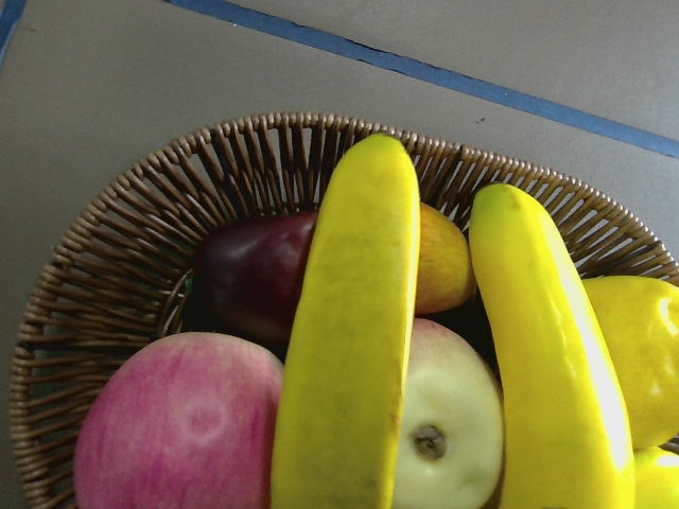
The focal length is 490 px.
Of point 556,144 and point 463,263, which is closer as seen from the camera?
point 463,263

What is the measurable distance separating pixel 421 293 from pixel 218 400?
8.8 centimetres

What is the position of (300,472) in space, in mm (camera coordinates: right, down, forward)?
(-12, 65, 145)

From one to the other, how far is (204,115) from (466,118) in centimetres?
13.9

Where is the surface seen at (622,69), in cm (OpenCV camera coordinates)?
(16.4, -10.7, 28.5)

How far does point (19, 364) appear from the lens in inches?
7.37

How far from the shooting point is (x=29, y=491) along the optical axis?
187 millimetres

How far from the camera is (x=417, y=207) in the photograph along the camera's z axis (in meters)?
0.167

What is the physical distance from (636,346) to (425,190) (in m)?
0.108

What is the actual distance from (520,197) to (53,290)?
192mm

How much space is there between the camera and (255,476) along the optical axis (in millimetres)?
159

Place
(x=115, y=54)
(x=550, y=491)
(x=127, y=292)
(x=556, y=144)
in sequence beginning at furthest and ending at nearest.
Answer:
(x=556, y=144)
(x=115, y=54)
(x=127, y=292)
(x=550, y=491)

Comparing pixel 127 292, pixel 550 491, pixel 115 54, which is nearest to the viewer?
pixel 550 491

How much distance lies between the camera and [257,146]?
212 mm

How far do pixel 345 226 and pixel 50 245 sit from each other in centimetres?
15.6

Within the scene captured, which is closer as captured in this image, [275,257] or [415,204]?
[415,204]

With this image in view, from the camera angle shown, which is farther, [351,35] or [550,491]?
[351,35]

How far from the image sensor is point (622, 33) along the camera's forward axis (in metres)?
0.286

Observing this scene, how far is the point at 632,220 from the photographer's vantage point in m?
0.230

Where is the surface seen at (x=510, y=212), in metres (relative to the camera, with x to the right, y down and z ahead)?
(0.069, -0.016, 0.199)

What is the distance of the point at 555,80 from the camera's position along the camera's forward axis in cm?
27.8

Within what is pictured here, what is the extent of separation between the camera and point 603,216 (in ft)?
0.764

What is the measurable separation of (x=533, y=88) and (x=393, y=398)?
0.210m
